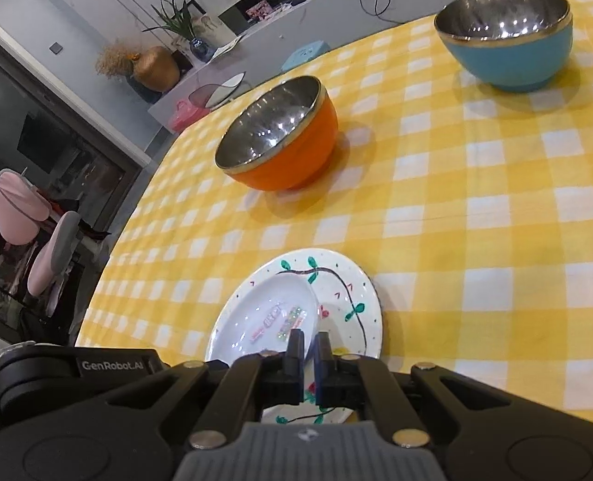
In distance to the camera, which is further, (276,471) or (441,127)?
(441,127)

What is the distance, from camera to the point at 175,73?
6.800 feet

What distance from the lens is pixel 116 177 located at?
2.474 m

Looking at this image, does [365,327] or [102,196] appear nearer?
[365,327]

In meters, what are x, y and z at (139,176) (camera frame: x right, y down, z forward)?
(-1.189, -0.498, 2.424)

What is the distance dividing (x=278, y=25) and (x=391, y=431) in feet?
5.953

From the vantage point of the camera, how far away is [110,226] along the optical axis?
88.86 inches

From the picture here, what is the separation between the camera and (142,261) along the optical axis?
1.560 feet

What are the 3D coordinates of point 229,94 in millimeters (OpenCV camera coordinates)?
(-315, -679, 1492)

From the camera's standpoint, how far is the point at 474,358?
15.5cm

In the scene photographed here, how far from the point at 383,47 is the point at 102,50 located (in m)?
2.603

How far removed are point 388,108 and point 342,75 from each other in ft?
0.440

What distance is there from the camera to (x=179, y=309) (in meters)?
0.346

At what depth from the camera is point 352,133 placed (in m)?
0.330

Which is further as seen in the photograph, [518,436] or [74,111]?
[74,111]

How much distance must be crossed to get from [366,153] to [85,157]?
2.854m

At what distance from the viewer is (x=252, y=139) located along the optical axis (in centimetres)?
33.1
